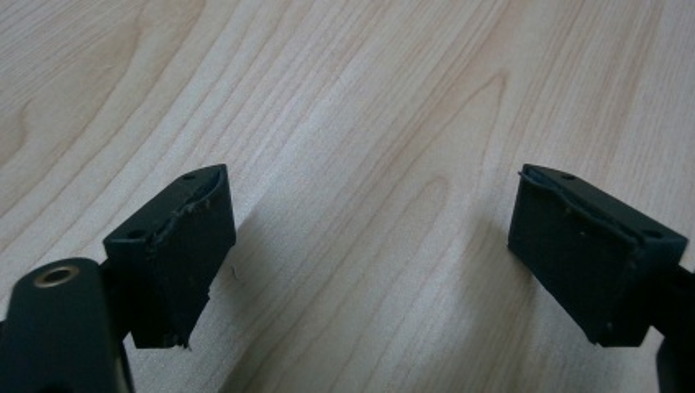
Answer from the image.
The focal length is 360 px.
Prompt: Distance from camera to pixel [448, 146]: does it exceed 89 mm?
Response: Yes

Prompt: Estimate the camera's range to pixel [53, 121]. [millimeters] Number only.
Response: 120

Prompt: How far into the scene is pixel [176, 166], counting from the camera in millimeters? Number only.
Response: 113

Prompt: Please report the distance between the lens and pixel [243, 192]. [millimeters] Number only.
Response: 110

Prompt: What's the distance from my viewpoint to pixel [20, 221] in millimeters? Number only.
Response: 105

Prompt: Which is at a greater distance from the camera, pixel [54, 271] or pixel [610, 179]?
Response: pixel [610, 179]

